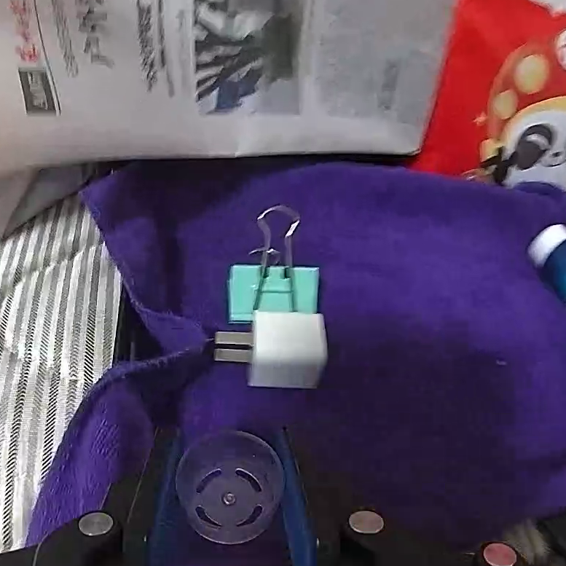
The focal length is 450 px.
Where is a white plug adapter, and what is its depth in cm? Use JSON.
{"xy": [288, 351], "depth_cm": 17.2}
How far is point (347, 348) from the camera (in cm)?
20.6
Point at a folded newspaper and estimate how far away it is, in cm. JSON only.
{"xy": [207, 1], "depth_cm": 17.7}
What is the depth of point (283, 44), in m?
0.201
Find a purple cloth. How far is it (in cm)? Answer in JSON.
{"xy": [418, 402], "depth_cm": 19.0}
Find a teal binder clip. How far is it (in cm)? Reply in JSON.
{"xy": [274, 289], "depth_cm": 20.8}
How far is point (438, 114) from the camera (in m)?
0.242
